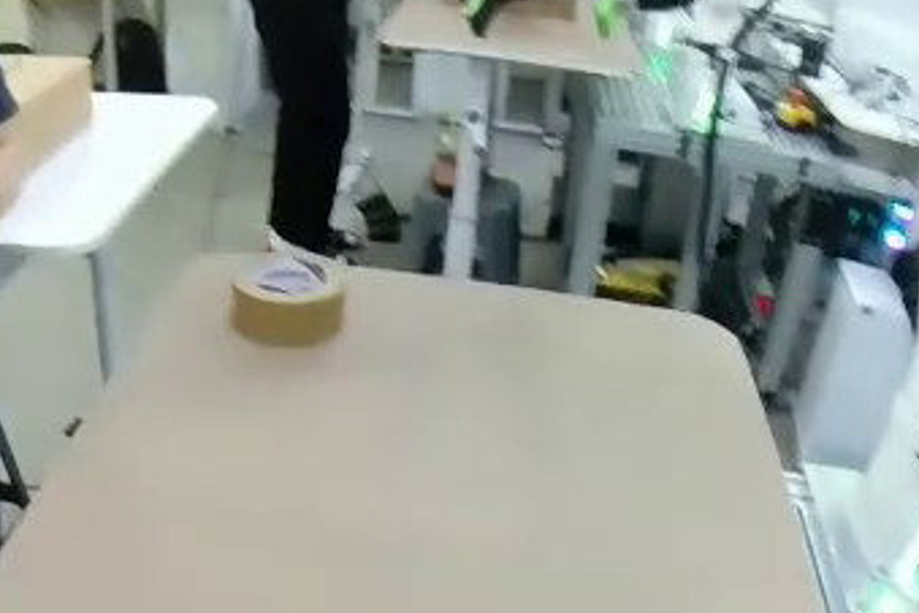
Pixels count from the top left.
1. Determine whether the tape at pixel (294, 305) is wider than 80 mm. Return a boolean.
true
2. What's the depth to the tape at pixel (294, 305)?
880 mm
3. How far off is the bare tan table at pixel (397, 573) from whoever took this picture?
677 mm
